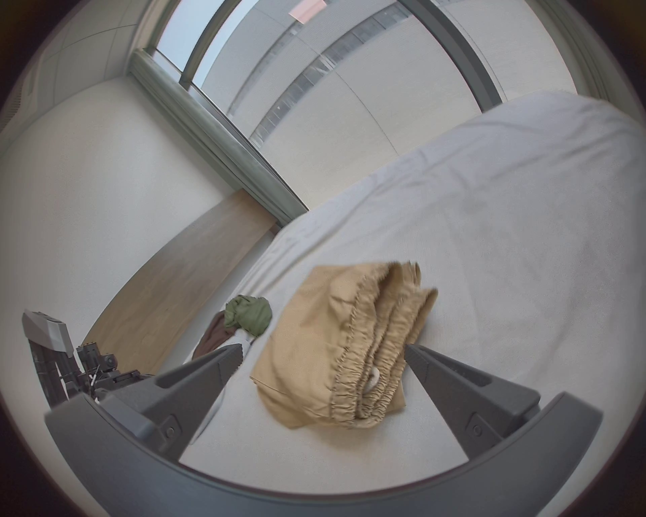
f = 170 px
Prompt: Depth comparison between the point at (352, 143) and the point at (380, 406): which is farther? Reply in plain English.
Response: Of the point at (352, 143) and the point at (380, 406), the more remote from the camera is the point at (352, 143).

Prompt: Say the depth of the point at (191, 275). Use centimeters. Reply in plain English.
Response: The point at (191, 275) lies at roughly 83.5 cm from the camera.

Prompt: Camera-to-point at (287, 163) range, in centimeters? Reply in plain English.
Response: The point at (287, 163) lies at roughly 116.5 cm from the camera.

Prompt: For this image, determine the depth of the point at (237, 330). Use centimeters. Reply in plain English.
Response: From the lens, the point at (237, 330) is about 42.6 cm away.

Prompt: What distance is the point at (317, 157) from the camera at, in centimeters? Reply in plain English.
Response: The camera depth at the point at (317, 157) is 106.4 cm.

